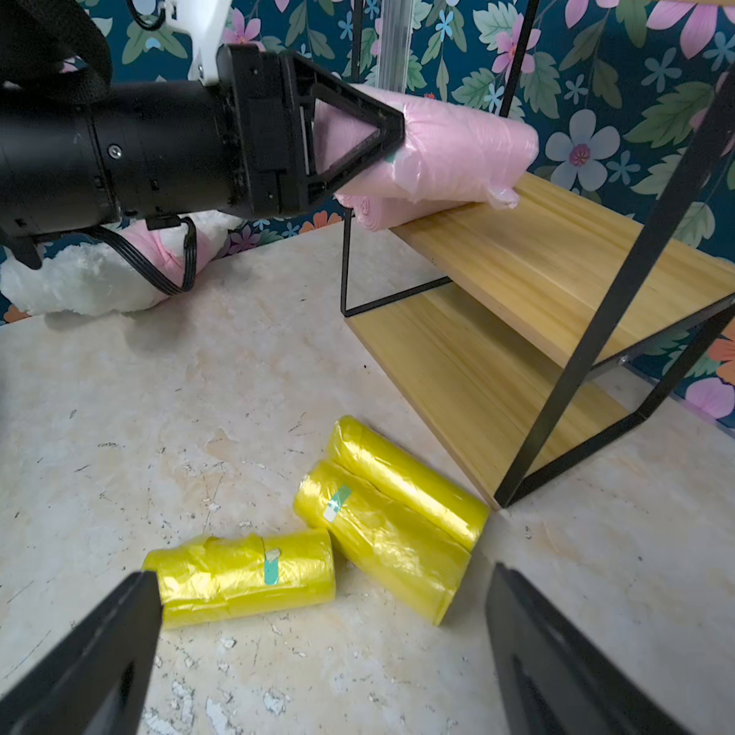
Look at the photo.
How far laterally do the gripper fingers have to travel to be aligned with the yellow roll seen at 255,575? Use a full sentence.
In the left-right direction, the yellow roll seen at 255,575 is displaced from the claw by 4.3 centimetres left.
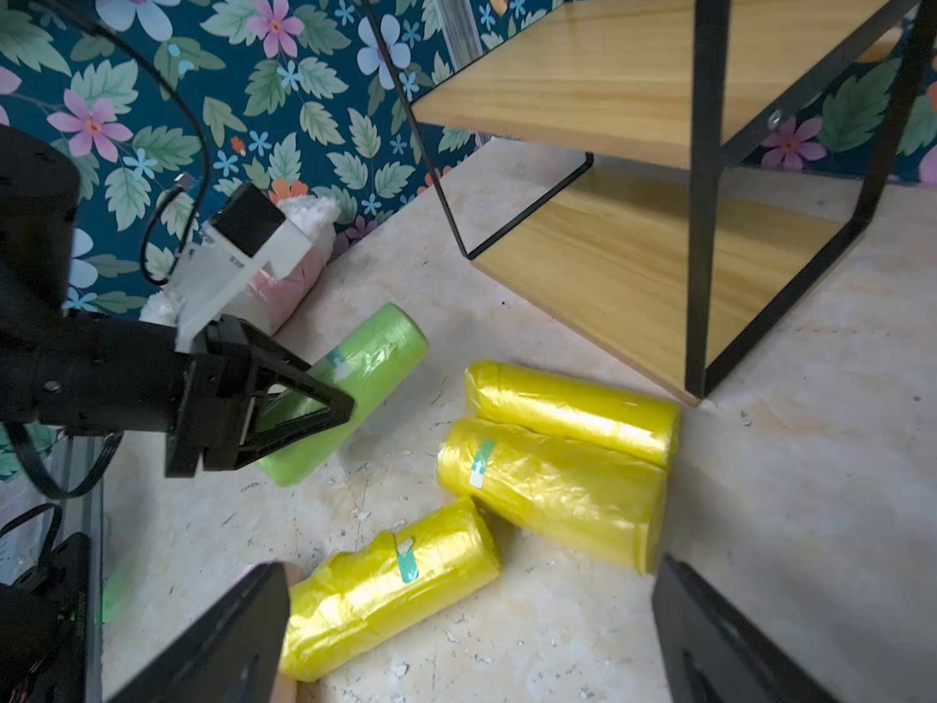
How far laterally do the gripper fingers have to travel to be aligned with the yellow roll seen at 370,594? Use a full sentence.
In the left-right direction, the yellow roll seen at 370,594 is displaced from the claw by 5.1 centimetres left.
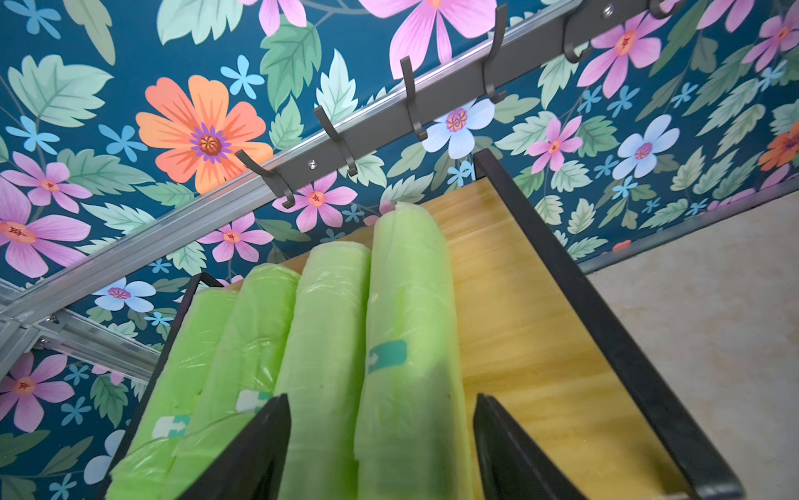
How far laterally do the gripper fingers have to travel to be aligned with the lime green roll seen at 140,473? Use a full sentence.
In the left-right direction, the lime green roll seen at 140,473 is displaced from the claw by 12.4 centimetres left.
